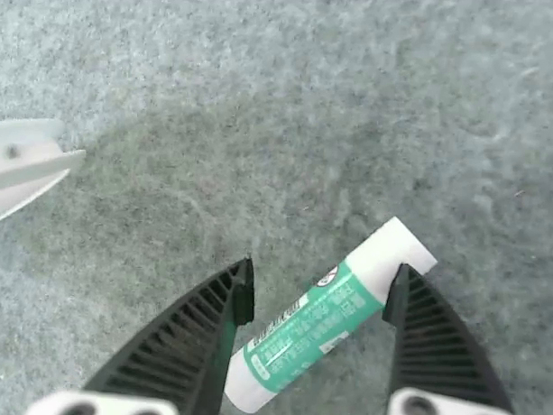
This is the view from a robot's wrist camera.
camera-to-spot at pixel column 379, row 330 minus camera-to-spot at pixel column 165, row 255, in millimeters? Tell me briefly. Approximately -46 millimeters.
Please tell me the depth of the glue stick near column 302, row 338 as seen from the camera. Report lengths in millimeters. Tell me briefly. The depth is 156 millimeters.
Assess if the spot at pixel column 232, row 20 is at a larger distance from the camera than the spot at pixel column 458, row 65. yes
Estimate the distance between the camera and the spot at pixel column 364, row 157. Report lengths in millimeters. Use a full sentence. The spot at pixel column 364, row 157 sits about 189 millimeters away.
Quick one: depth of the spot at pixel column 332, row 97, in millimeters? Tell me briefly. Close to 203 millimeters.
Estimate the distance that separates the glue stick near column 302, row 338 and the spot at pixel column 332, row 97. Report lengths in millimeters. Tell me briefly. I'd say 117 millimeters.
